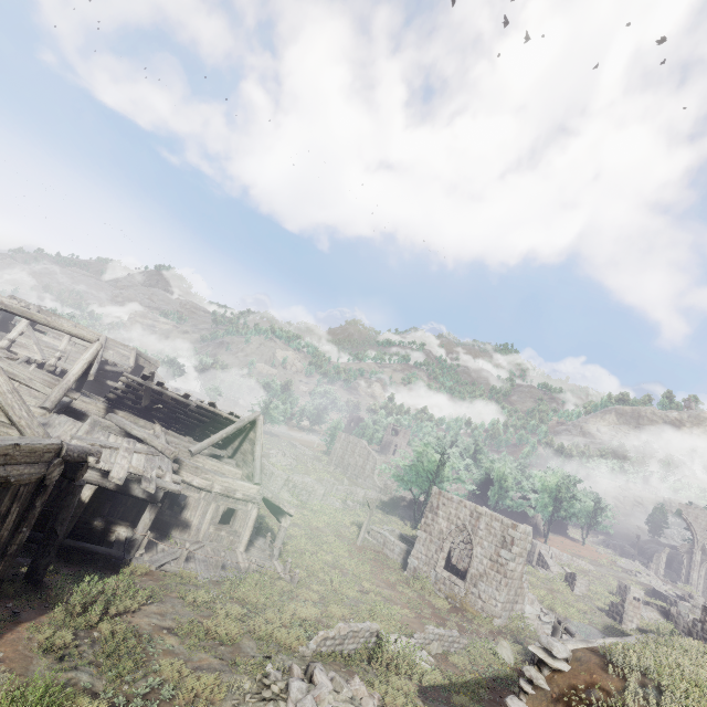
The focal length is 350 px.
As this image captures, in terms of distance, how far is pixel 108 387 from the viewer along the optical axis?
29766 mm

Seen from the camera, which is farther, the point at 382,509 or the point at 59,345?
the point at 382,509

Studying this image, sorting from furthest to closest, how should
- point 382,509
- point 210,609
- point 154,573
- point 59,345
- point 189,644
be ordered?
1. point 382,509
2. point 59,345
3. point 154,573
4. point 210,609
5. point 189,644

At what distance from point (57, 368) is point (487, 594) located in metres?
29.9

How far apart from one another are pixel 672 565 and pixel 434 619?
68.5m

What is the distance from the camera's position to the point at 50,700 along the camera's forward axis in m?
5.10

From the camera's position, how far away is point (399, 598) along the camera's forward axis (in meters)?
18.8

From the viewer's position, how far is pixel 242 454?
2097 centimetres

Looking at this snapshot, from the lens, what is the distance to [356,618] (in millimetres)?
14180

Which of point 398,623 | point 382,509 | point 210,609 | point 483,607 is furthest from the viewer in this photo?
point 382,509

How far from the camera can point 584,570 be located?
128 ft

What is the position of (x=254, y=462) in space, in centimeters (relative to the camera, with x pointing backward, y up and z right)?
(-1867, -575, -522)

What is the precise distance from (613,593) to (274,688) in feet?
127

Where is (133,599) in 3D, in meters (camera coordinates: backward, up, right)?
(-9.61, -6.68, -5.99)

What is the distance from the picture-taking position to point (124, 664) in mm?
6820

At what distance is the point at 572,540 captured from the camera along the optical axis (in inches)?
2116

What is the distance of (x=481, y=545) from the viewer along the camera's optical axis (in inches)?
818

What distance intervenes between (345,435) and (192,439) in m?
40.1

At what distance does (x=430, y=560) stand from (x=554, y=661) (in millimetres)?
18709

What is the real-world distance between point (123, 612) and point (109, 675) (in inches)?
129

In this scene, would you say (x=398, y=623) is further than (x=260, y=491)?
No

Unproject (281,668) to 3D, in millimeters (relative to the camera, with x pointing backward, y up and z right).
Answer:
(-8016, -7151, -1641)

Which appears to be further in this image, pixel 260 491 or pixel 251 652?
pixel 260 491
